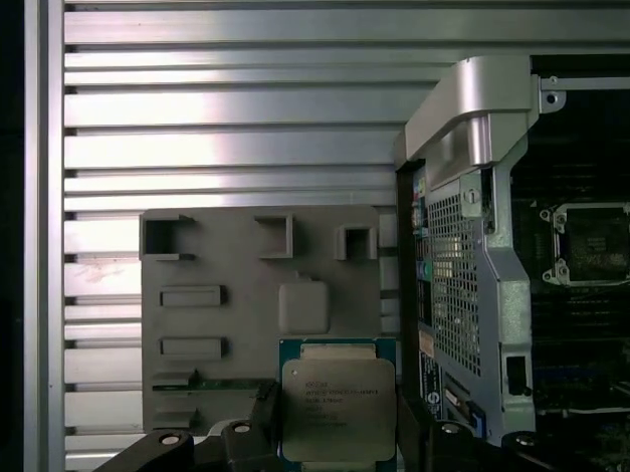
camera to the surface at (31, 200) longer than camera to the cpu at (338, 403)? yes
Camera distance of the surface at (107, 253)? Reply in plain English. Roughly 36.8 centimetres.
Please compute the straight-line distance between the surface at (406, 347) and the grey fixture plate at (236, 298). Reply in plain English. That's roughly 15.9 centimetres.
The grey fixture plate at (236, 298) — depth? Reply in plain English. About 36.3 centimetres.
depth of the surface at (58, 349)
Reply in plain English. It's 36.3 centimetres away.
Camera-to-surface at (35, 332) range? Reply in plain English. The surface at (35, 332) sits about 36.2 centimetres away.
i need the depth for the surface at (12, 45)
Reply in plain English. 37.7 centimetres or so.
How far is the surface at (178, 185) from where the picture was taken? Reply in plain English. The depth is 37.3 centimetres.
